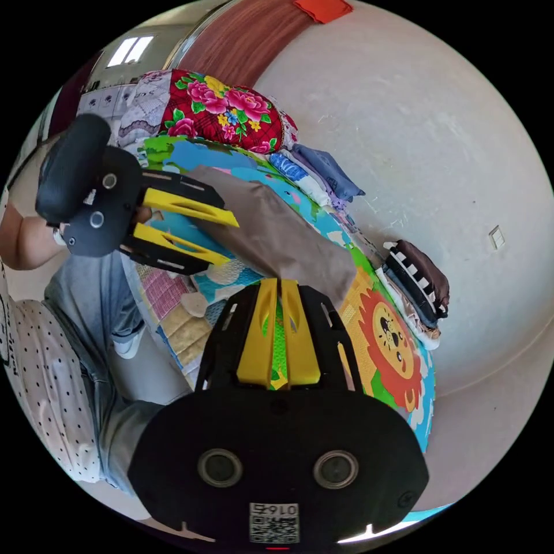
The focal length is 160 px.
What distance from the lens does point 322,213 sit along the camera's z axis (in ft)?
2.085

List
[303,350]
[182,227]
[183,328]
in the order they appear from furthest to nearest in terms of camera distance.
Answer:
[182,227]
[183,328]
[303,350]

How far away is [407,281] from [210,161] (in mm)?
806

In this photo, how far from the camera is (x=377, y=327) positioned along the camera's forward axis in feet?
1.189

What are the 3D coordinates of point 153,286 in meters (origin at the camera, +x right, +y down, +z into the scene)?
(-0.187, 0.007, 0.201)

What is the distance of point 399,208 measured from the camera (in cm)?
68.9

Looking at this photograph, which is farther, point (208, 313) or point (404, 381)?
point (404, 381)

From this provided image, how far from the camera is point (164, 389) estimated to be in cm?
46.4

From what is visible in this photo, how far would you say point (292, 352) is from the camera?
0.068 metres

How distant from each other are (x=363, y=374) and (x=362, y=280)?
0.982ft

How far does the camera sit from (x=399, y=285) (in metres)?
0.538

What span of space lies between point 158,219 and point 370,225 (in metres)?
0.979

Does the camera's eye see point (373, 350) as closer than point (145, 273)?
No

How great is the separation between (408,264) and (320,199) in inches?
17.51

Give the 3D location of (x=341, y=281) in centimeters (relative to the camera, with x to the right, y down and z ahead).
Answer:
(14.2, -0.1, 35.1)

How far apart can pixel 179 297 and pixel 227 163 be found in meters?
0.490

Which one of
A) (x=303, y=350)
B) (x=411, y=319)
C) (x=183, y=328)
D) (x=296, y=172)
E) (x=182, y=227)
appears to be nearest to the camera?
(x=303, y=350)

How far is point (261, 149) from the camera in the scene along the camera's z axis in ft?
2.226

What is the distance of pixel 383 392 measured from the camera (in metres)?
0.245

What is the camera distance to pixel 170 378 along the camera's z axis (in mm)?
504

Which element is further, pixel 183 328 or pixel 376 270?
pixel 376 270

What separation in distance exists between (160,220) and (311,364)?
297 mm

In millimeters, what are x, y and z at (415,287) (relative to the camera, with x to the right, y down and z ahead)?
(514, 23, 483)
